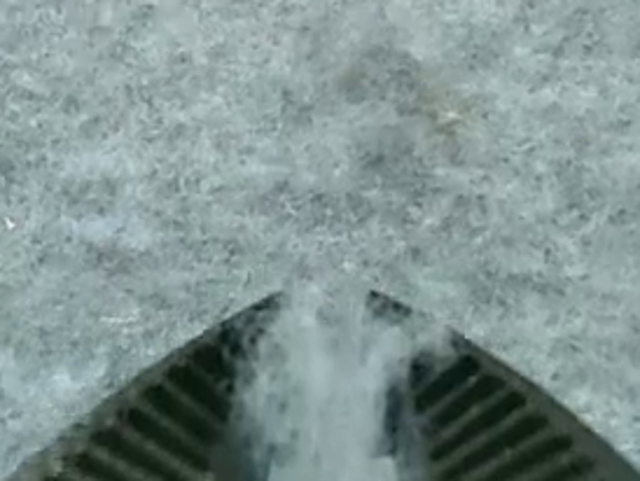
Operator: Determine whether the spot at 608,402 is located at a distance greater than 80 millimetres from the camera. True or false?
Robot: True
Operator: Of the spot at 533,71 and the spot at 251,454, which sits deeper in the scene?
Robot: I'd go with the spot at 533,71.
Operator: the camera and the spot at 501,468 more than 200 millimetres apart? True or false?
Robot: False
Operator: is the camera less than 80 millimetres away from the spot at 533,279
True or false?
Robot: False
